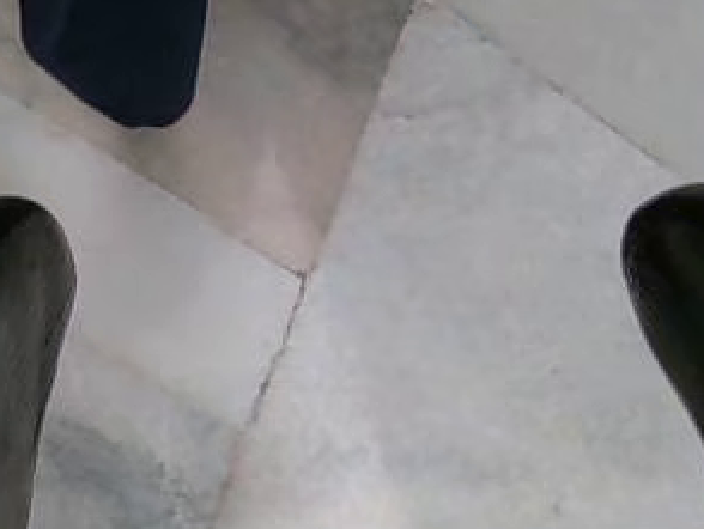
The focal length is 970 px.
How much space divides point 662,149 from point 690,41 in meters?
0.089

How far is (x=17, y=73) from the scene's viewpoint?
666 mm

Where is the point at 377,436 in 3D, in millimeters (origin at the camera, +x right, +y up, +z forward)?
(15, -117, 673)

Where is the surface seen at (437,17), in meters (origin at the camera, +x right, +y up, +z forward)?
(0.062, 0.184, 0.721)

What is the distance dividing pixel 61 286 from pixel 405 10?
652 mm

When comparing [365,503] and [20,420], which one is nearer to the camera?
[20,420]

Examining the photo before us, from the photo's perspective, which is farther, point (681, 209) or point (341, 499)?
point (341, 499)

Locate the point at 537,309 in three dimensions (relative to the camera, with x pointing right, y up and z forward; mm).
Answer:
(127, -31, 704)

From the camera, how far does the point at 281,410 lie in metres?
0.664

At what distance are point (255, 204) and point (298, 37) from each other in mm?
131

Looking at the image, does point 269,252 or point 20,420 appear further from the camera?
point 269,252

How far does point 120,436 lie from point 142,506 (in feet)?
0.158

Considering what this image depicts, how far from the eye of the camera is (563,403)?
697 millimetres

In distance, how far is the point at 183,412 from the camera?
653 millimetres

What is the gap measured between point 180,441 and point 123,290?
11.1 cm

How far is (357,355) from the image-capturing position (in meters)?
0.678

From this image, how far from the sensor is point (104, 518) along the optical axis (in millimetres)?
636

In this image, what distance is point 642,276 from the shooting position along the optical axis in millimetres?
104

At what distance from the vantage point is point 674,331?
9.9cm

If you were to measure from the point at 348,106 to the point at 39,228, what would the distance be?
0.620 meters

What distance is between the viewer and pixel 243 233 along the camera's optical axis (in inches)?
26.62
